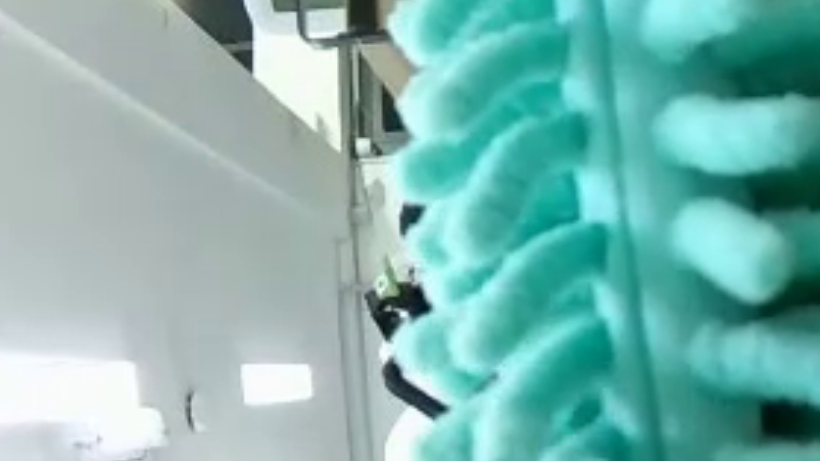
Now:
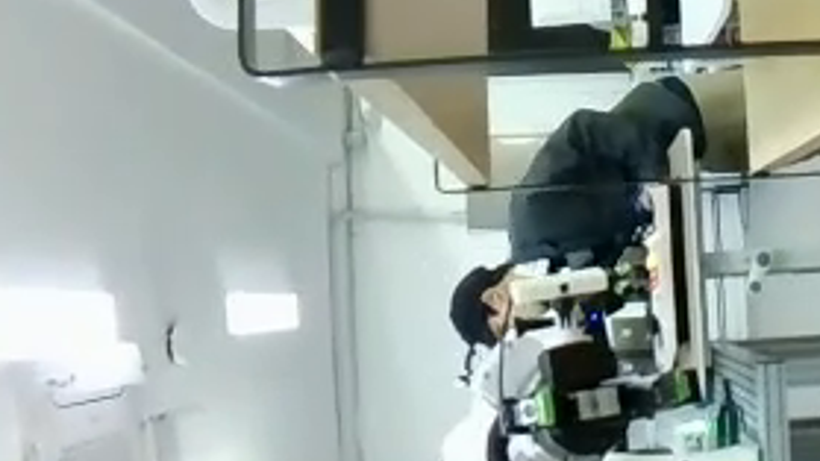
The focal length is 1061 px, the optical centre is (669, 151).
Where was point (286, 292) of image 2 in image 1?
[299, 363]
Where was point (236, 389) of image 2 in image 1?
[254, 454]
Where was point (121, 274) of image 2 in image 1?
[142, 344]
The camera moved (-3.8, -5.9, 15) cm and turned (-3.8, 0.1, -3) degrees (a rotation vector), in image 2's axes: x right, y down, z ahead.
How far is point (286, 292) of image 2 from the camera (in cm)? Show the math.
Match in image 1: (299, 363)
Lens distortion: too large to triangulate
Estimated depth ≈ 458.2 cm
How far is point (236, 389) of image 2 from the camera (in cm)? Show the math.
Match in image 1: (254, 454)
Lens distortion: too large to triangulate
Estimated depth ≈ 387.8 cm
